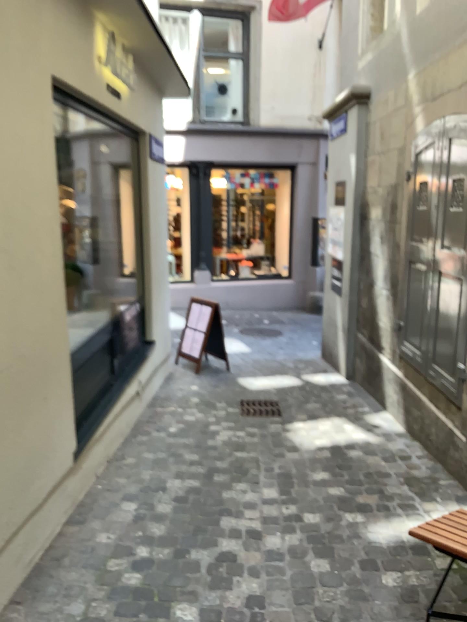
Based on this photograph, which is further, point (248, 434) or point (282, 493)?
point (248, 434)

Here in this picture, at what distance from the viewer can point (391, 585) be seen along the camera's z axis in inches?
86.6

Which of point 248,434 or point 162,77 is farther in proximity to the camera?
point 162,77

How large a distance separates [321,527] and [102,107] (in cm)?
274

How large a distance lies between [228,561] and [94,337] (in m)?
1.86

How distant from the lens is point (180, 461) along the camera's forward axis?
3.48 meters

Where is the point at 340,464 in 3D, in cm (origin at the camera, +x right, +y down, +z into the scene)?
(70, 102, 344)

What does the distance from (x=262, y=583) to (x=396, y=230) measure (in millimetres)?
2861

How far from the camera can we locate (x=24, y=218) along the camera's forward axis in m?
2.18

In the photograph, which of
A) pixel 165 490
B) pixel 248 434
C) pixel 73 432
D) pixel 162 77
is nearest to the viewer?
pixel 73 432

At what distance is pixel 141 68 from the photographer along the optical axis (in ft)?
13.7

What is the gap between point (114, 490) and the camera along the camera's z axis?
9.92ft

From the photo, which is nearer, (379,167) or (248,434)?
(248,434)

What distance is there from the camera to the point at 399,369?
13.3 feet

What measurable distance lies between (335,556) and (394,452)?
1331mm

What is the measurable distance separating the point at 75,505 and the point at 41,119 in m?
1.94

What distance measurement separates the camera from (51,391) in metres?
2.44

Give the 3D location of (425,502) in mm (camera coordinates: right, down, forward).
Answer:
(1034, 1049, 2834)

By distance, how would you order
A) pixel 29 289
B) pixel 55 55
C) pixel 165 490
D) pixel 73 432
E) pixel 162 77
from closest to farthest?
pixel 29 289 < pixel 55 55 < pixel 73 432 < pixel 165 490 < pixel 162 77

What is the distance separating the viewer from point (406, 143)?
156 inches

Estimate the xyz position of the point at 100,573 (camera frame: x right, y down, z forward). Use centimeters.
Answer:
(-58, 115, 227)

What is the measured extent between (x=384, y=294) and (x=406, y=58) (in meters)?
1.85

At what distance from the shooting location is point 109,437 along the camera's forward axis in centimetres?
358
